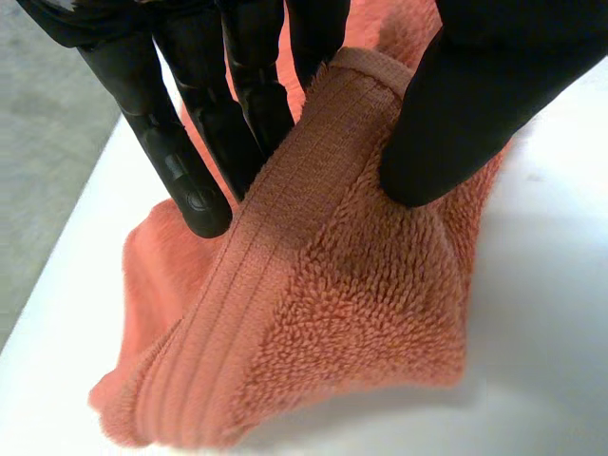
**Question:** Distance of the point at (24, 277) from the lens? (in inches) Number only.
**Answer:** 20.3

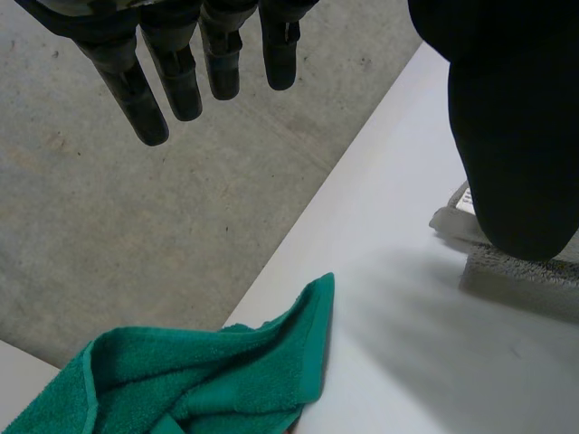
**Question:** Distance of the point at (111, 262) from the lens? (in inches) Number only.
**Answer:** 24.3

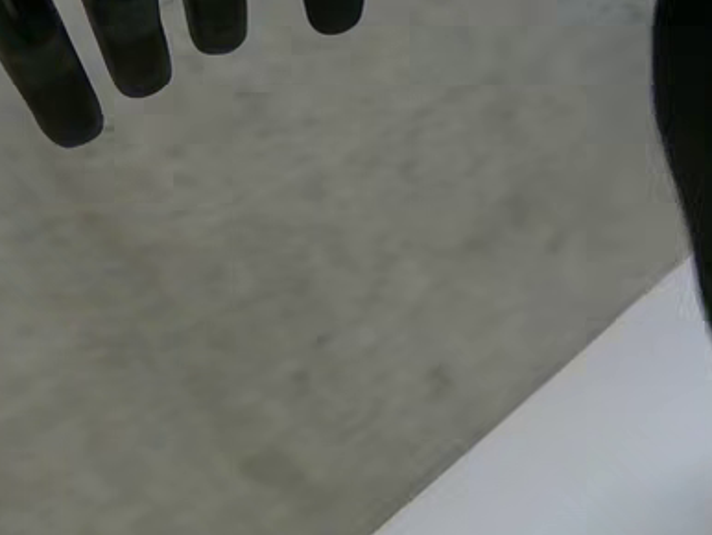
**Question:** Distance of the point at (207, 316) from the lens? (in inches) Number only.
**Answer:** 24.6

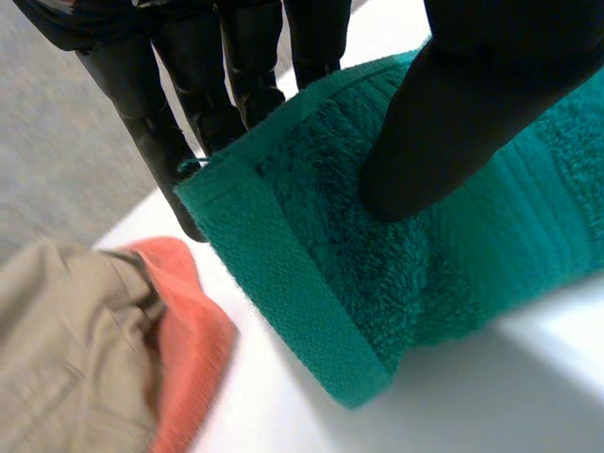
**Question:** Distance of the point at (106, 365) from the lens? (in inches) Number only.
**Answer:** 8.5

